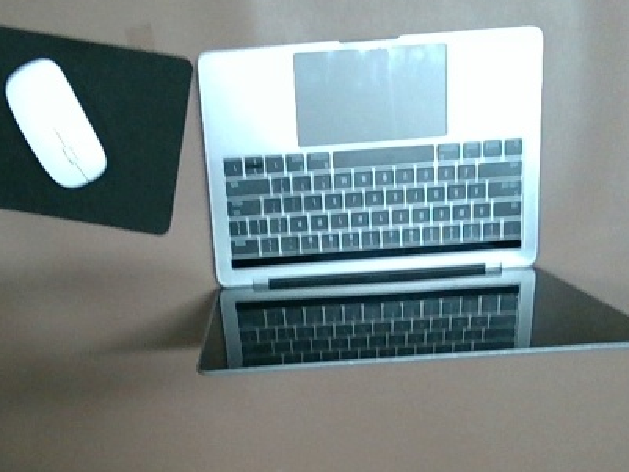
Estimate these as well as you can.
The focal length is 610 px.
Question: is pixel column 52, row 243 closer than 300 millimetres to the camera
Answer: no

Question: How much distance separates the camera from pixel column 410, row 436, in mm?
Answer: approximately 616 millimetres

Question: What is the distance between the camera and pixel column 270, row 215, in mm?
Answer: approximately 567 millimetres

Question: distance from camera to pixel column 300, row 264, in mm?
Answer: approximately 576 millimetres

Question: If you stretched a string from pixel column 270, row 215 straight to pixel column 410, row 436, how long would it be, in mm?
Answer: approximately 267 millimetres

